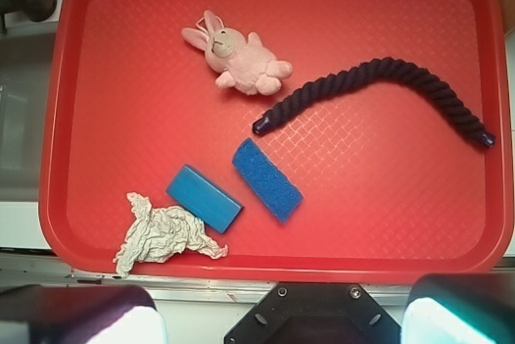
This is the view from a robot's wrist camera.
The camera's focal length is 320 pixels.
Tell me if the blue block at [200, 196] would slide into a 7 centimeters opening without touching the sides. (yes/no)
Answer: yes
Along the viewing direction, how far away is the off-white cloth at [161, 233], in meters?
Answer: 0.252 meters
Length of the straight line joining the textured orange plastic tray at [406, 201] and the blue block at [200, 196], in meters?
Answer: 0.178 meters
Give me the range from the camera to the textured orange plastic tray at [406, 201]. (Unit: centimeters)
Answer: 28.0 centimeters
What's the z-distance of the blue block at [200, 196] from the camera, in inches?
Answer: 10.7 inches
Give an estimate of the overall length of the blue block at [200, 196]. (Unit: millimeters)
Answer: 60 millimeters
